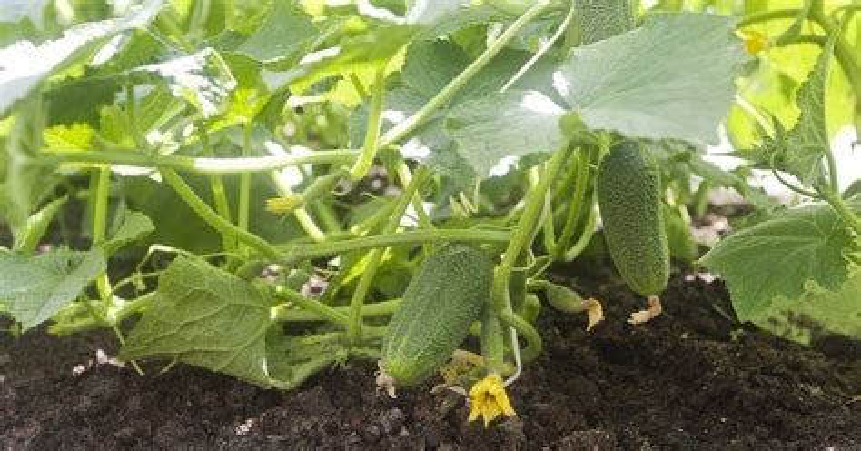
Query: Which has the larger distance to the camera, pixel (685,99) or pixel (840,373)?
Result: Pixel (840,373).
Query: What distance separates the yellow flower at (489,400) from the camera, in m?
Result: 1.23 m.
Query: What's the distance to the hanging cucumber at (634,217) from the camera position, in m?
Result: 1.26 m.
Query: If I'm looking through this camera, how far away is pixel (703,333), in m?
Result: 1.51 m.
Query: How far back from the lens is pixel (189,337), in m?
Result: 1.36 m.
